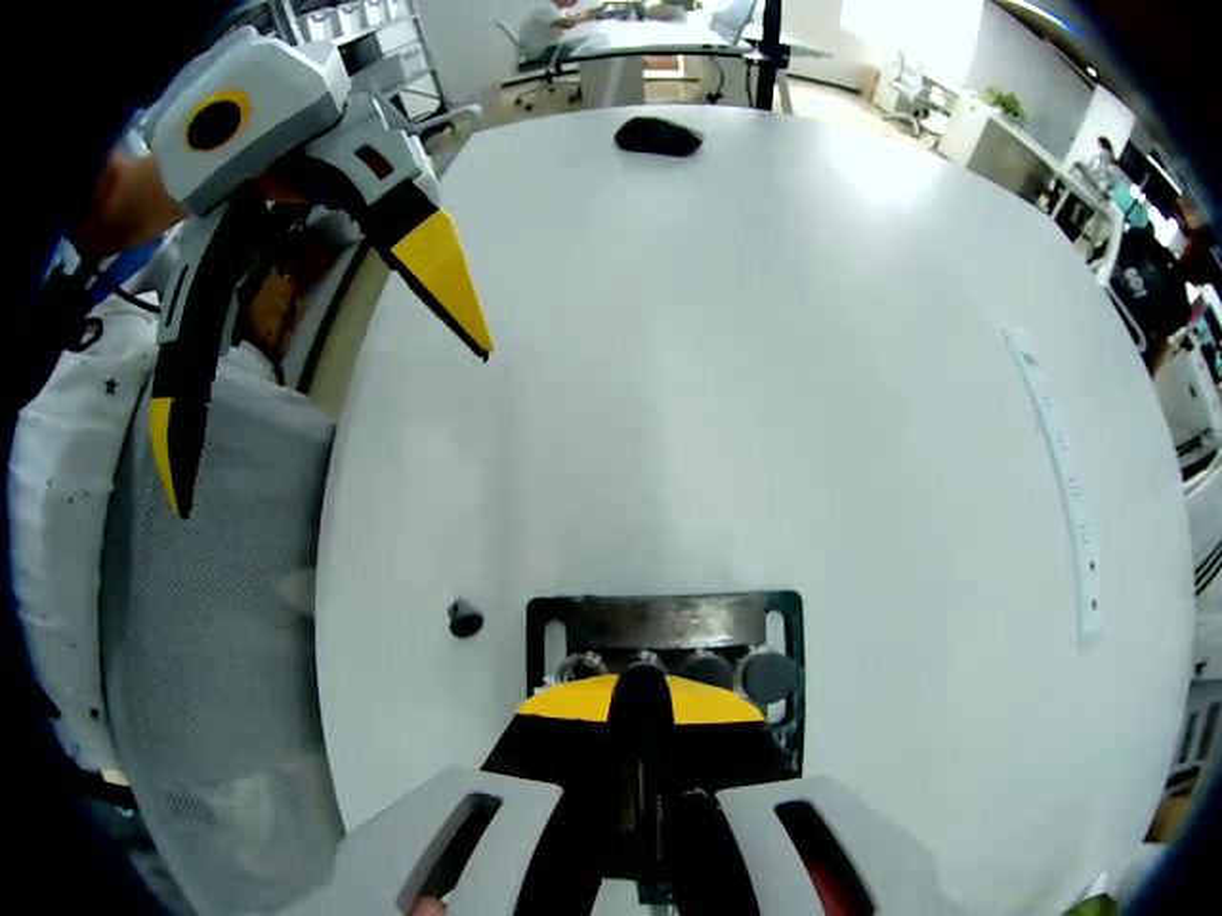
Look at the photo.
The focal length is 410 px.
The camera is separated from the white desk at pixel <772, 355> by 23.7 cm.
